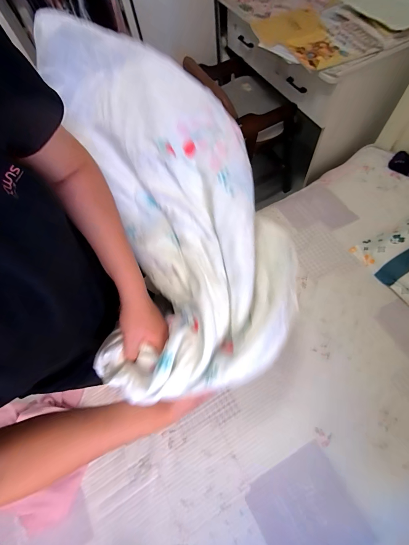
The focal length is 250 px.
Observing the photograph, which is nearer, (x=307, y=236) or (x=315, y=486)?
(x=315, y=486)

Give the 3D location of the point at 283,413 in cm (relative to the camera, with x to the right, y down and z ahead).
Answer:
(23.5, 41.5, 75.6)

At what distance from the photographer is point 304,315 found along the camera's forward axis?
873 mm

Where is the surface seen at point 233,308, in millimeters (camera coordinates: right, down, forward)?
(50, 62, 439)

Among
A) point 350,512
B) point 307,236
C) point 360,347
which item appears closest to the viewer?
point 350,512

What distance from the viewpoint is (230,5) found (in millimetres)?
1034

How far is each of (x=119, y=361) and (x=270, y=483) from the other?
1.985ft

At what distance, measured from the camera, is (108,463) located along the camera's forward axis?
0.765 metres

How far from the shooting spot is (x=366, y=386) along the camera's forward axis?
2.507 feet

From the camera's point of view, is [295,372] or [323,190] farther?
[323,190]

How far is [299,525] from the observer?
65.9 centimetres

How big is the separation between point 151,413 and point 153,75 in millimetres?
561

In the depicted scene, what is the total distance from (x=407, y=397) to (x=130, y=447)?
829 millimetres

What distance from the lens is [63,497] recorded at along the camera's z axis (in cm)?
68.3

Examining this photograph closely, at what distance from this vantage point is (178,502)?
0.713m

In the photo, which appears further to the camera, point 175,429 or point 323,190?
point 323,190

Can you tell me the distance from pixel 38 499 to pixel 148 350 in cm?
61.0

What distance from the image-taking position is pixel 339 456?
0.712 meters

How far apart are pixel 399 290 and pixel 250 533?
2.727ft

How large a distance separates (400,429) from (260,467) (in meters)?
0.410

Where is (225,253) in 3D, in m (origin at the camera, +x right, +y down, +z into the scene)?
(0.038, -0.035, 0.449)

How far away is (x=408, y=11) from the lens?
0.858 meters

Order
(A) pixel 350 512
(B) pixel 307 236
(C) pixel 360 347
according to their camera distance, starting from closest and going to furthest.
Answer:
(A) pixel 350 512, (C) pixel 360 347, (B) pixel 307 236
